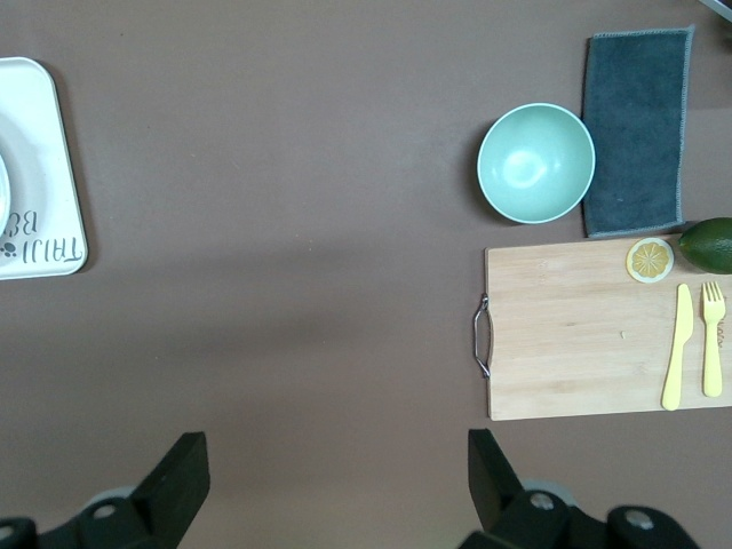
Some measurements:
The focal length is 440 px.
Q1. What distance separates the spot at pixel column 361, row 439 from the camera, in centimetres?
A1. 62.0

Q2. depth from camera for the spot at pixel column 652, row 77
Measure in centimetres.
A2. 52.7

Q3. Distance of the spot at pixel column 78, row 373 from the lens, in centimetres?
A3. 60.9

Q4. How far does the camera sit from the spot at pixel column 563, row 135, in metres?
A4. 0.514

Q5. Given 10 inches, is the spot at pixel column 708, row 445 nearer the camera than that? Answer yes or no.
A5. no

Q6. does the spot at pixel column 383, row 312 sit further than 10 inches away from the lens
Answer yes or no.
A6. yes

